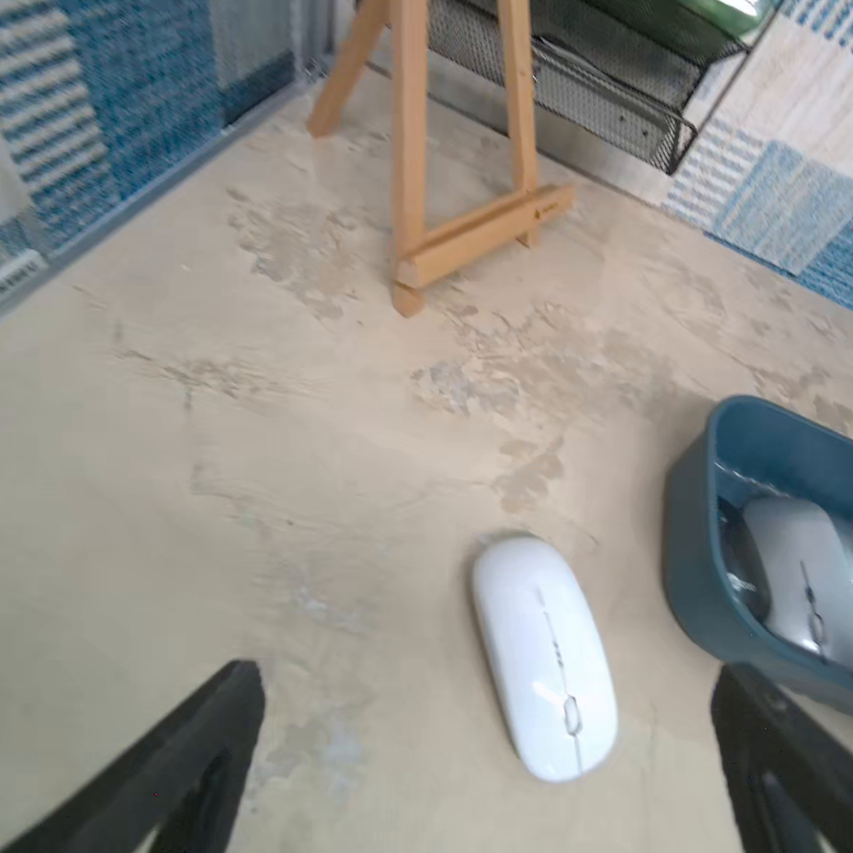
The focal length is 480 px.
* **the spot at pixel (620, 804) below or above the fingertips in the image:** Below.
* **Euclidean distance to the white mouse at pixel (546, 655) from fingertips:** 15.2 cm.
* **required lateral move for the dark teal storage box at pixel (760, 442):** Right.
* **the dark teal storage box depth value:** 34.2 cm.
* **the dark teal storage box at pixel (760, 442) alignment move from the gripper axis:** Right by 19.2 cm, then down by 8.3 cm.
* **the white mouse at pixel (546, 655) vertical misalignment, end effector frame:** Down by 11.6 cm.
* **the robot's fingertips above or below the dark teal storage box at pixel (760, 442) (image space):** Below.
